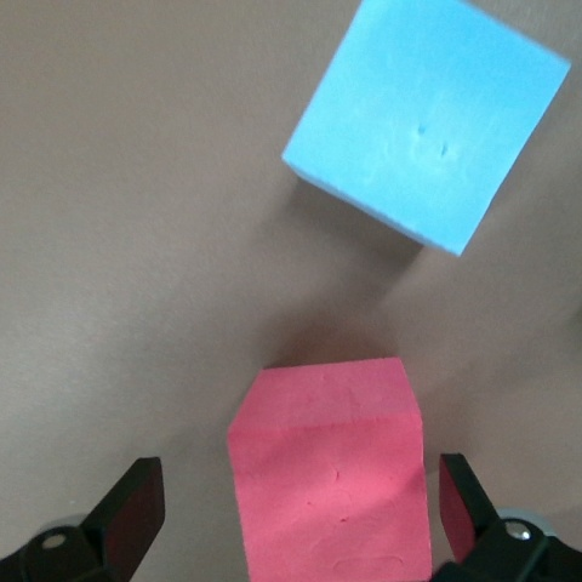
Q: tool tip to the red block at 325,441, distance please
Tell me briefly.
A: About 1.0 in from the red block at 325,441.
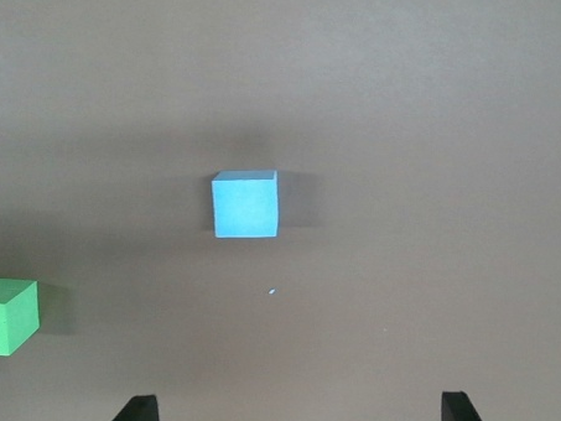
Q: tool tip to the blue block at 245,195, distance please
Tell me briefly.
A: About 12.9 in from the blue block at 245,195.
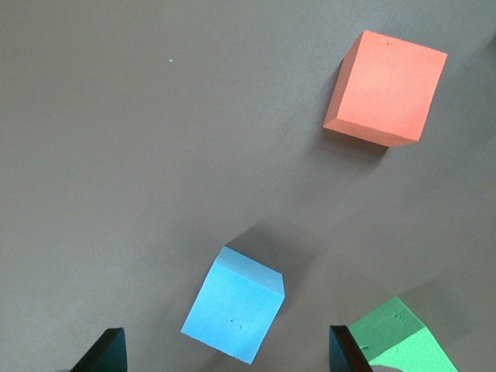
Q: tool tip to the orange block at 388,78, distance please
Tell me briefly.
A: About 7.7 in from the orange block at 388,78.
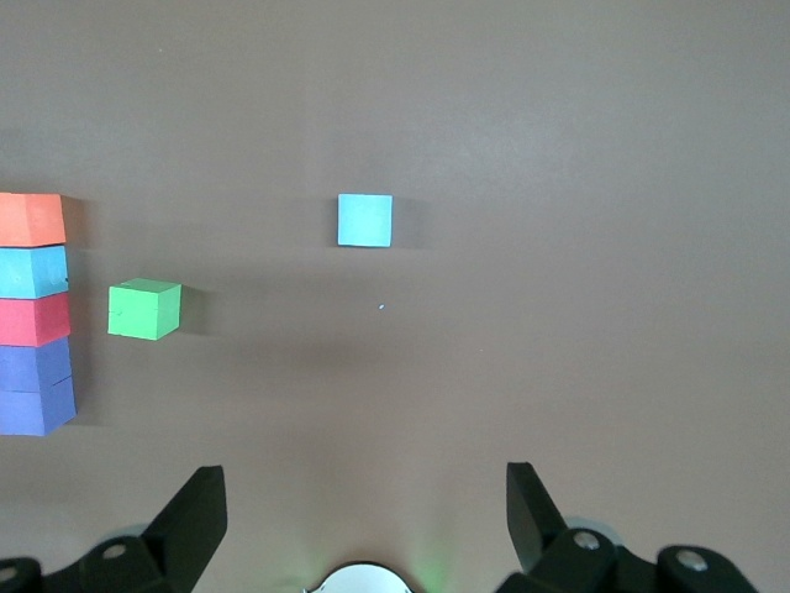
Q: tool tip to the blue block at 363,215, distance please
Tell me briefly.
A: About 16.4 in from the blue block at 363,215.
